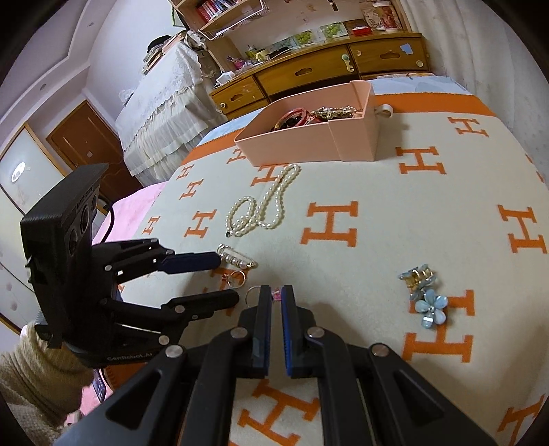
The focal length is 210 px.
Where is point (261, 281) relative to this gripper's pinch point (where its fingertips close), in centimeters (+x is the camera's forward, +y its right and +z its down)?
(3.6, -1.2, -0.1)

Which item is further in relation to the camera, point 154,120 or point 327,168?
point 154,120

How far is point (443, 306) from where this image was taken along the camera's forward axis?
3.10 inches

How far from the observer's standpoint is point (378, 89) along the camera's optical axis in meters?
0.275

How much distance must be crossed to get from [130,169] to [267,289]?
2557 millimetres

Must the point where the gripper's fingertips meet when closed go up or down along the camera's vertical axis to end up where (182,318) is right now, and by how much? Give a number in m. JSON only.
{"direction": "down", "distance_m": 0.020}

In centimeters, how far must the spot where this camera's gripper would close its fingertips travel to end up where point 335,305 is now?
3.8

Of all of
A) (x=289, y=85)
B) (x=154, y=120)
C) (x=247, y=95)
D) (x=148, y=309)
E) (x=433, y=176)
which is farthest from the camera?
(x=154, y=120)

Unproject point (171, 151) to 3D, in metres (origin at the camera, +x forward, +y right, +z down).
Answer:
(1.405, -0.812, -0.661)

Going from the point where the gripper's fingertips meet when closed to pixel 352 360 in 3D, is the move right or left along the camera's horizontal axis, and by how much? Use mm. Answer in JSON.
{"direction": "right", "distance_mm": 28}

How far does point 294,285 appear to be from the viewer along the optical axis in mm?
149

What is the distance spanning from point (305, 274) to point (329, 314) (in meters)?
0.035

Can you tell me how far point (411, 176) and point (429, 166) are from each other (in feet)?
0.084

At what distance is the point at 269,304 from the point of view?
0.100 m

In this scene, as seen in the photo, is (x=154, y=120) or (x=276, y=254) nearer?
(x=276, y=254)

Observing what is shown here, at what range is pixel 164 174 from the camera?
166.6 centimetres

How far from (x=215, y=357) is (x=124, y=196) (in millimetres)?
3517

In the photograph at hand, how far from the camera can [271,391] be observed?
109mm

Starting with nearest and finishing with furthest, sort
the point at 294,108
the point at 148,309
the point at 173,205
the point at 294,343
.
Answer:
the point at 294,343
the point at 148,309
the point at 294,108
the point at 173,205

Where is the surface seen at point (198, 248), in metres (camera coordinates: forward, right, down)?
(0.232, -0.089, 0.015)

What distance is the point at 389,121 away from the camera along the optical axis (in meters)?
0.207

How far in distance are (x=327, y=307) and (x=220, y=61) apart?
5.073 feet

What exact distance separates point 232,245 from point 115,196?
3395 mm

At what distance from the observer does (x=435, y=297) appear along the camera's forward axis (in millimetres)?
86

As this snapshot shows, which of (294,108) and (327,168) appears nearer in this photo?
(327,168)

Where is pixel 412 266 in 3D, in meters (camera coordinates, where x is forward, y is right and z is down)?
(0.114, 0.089, 0.020)

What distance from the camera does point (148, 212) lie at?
411 millimetres
